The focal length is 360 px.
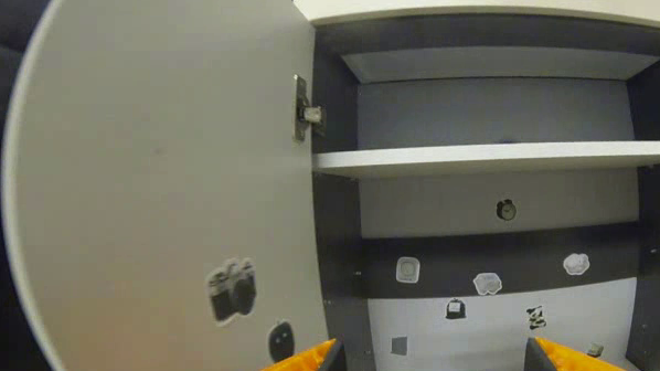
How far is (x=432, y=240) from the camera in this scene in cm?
55.3

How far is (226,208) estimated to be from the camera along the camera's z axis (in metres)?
0.202

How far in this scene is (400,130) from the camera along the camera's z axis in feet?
1.834

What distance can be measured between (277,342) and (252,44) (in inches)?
9.31

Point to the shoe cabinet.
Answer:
(498,51)

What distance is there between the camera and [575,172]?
480 mm

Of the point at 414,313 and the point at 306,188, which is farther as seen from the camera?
the point at 414,313

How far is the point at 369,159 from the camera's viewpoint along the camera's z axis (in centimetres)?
32.3

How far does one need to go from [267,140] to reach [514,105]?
0.434 m

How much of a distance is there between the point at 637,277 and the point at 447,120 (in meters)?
0.478

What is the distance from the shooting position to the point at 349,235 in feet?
1.683

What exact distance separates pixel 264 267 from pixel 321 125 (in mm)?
178

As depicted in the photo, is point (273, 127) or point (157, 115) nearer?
point (157, 115)

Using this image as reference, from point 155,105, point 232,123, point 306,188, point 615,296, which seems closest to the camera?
point 155,105

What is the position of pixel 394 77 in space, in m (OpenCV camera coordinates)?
(0.097, -0.198, 0.541)

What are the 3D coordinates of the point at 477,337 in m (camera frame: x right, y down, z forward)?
(0.242, 0.308, 0.528)

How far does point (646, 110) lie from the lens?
38.5 cm

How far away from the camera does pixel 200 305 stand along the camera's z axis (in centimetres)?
16.5
